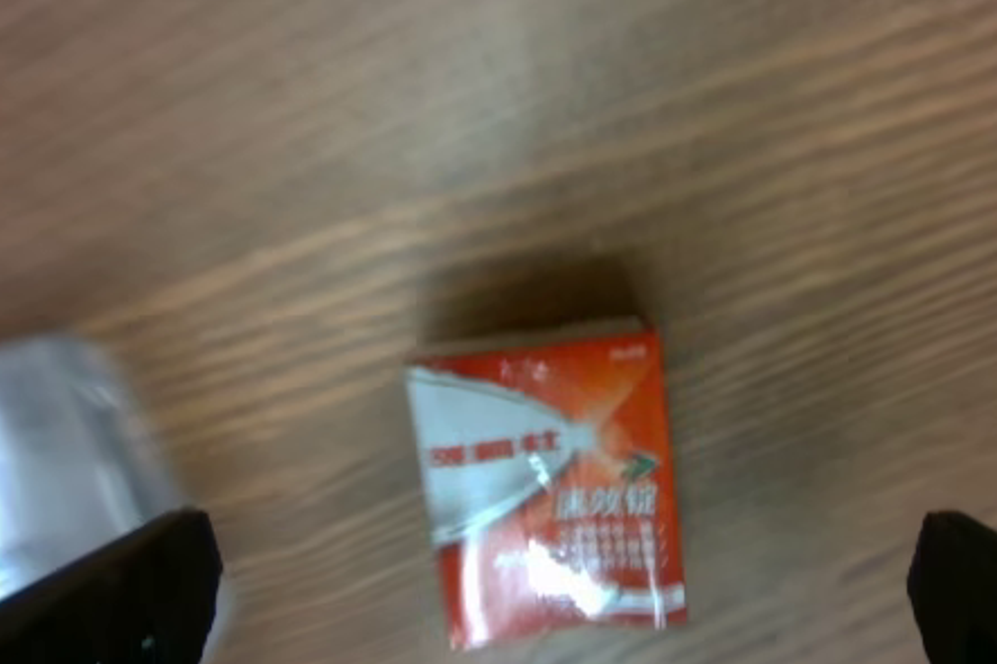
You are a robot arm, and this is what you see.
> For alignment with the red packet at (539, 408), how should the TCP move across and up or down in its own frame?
It's 0.2 in left and 1.7 in down in the gripper's frame.
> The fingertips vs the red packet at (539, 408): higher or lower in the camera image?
The fingertips are lower in the camera image.
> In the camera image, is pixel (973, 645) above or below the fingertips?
In the camera image, pixel (973, 645) is below the fingertips.
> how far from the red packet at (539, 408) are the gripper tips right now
Around 4.2 in, I'd say.
